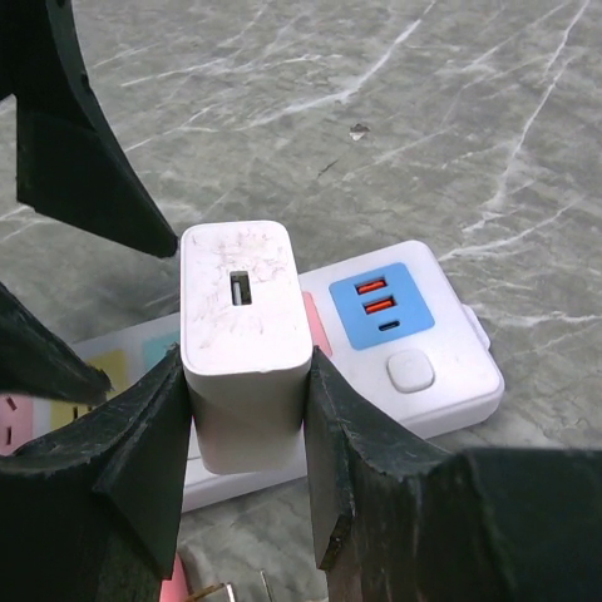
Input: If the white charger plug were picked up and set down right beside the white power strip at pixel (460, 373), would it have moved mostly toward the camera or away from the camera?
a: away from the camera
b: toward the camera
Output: a: away from the camera
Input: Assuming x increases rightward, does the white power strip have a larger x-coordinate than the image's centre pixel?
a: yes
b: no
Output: a: yes
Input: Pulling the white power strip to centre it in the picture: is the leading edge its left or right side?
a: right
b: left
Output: b: left
